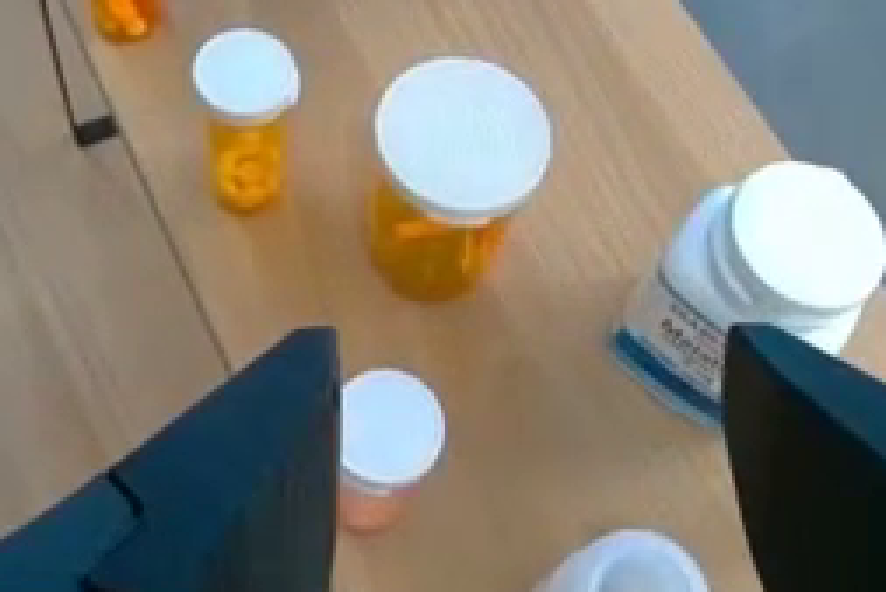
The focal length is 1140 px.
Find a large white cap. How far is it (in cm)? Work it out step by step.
Location: (807, 222)
Edge pixels: (733, 238), (884, 238)
Apparent span = 884 - 733 = 151 px
Physical span ~ 3.8 cm
Depth = focal length * physical span / apparent span = 1140 * 3.8 / 151 = 28.7 cm
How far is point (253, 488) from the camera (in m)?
0.07
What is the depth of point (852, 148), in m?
1.63
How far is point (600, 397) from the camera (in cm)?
33.2
